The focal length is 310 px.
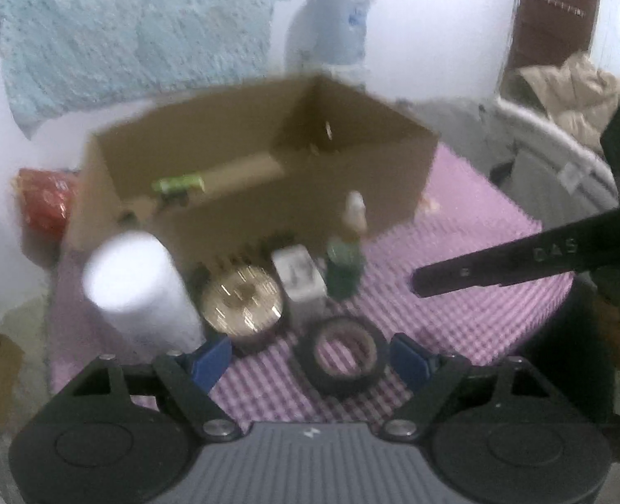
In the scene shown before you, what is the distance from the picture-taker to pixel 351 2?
1093mm

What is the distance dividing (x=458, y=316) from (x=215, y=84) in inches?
58.88

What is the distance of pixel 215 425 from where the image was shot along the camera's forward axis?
0.059 m

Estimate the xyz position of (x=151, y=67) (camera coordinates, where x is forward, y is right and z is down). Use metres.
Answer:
(1.067, -0.707, -0.835)

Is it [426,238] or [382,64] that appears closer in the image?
[426,238]

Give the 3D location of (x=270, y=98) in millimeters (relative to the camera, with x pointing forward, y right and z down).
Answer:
(370, -52, -204)

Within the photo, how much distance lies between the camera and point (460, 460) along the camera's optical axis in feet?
0.145

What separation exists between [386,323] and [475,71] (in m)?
2.789

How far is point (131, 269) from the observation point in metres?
0.145

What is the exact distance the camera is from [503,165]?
0.674 metres

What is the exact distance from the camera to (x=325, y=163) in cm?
20.6

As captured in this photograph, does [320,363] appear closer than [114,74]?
Yes

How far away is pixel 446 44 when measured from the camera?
5.699 feet

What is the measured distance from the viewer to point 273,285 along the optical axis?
218mm

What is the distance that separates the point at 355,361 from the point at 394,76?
206.3 centimetres

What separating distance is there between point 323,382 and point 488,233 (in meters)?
0.273

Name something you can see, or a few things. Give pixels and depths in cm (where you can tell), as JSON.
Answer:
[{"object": "black tape roll", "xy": [342, 360], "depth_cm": 22.9}, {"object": "checked bed cover", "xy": [451, 298]}, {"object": "cardboard box", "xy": [266, 158], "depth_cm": 41.7}]

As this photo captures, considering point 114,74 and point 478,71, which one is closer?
point 114,74
